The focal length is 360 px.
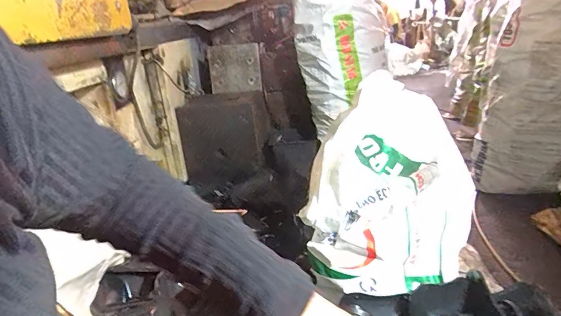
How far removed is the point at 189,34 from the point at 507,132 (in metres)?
1.560

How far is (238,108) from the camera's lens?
5.984ft

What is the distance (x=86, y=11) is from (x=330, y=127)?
1.029 meters

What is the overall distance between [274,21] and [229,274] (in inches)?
98.29

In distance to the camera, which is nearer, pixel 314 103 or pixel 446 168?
pixel 446 168

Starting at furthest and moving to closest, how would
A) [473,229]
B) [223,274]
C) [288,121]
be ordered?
[288,121], [473,229], [223,274]

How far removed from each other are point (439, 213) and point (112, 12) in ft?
3.512

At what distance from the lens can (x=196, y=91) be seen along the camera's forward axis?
1.840 metres

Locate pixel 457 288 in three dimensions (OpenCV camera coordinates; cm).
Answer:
(38.4, 28.4, 79.2)

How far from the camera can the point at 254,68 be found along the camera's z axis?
5.922ft

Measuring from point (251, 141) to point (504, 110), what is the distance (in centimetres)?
109.4

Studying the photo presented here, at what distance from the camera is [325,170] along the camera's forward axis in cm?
78.6

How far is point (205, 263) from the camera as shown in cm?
29.9

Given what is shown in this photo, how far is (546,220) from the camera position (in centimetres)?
127.1

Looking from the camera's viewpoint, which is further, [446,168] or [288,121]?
[288,121]

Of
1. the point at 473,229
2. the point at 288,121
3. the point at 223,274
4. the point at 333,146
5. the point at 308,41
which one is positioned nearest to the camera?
the point at 223,274

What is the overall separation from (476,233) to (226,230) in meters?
1.213

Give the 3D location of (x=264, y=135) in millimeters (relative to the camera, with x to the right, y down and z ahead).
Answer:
(-81, -112, 1801)

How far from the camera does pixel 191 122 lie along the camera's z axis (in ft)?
5.707

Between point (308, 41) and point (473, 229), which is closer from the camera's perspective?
point (473, 229)

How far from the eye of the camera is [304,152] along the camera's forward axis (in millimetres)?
1720

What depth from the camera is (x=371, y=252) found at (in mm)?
789

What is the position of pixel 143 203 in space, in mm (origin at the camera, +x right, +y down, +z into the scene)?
(-127, 42, 338)
